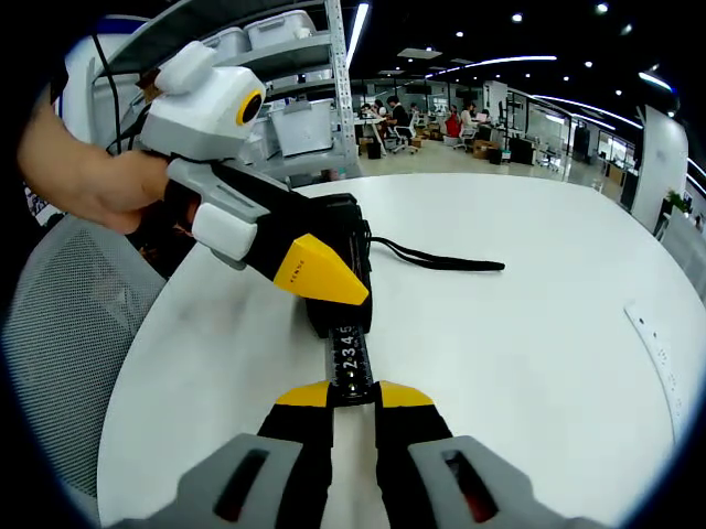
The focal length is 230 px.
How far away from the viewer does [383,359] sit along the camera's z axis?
14.8cm

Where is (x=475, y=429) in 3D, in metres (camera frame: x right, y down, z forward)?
(0.069, 0.091, 0.100)

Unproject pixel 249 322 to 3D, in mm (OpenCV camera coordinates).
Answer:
(-93, 43, 184)

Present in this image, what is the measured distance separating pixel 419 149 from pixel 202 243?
4.884 m

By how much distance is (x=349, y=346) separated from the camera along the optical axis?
133 millimetres

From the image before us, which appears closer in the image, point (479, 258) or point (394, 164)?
point (479, 258)

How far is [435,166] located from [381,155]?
107.0cm

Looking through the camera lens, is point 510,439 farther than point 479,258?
No

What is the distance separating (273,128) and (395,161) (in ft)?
9.560

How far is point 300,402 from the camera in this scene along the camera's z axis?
81mm

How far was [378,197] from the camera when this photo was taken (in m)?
0.362

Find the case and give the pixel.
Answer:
(343, 259)

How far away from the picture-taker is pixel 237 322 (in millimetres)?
185

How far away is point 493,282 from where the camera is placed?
7.50 inches

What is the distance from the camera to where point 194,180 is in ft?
0.333

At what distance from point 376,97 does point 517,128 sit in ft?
11.016

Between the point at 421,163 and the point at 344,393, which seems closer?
the point at 344,393

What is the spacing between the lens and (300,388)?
0.296 ft
